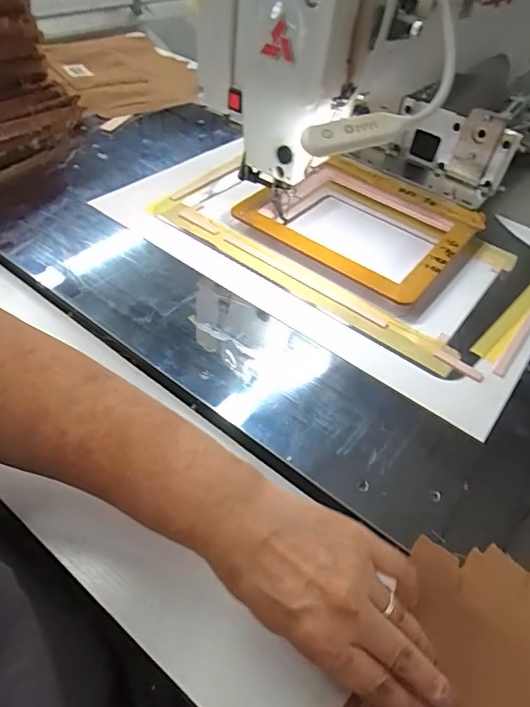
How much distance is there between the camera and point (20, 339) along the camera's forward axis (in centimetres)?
29.2

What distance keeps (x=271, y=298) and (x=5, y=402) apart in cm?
27.8

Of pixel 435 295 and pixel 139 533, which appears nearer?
pixel 139 533

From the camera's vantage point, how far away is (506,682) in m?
0.293

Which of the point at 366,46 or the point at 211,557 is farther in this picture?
the point at 366,46

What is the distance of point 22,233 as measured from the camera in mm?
523

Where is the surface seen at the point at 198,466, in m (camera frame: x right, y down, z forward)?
(-0.039, 0.067, 0.285)

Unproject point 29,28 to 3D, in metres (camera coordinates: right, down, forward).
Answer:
(-0.296, -0.409, 0.608)

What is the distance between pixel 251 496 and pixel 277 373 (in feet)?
1.348

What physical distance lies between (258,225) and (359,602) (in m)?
0.410

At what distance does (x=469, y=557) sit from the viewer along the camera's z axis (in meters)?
0.332

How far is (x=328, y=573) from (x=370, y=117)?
1.173 feet

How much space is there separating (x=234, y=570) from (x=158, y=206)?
44.6cm

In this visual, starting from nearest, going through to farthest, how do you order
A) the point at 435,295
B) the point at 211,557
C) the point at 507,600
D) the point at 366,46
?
the point at 211,557 → the point at 507,600 → the point at 366,46 → the point at 435,295

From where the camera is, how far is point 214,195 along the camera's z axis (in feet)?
2.018

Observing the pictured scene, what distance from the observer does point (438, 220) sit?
1.968 ft

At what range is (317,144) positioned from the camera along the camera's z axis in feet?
1.282

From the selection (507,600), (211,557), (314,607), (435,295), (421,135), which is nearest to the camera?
(314,607)

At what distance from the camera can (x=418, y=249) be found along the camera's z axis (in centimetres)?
61.9

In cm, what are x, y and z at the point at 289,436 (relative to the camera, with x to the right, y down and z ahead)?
(2.0, 6.7, 38.8)

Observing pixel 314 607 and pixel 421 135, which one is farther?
pixel 421 135

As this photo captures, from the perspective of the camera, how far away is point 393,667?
266 mm

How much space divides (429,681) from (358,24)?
465 millimetres
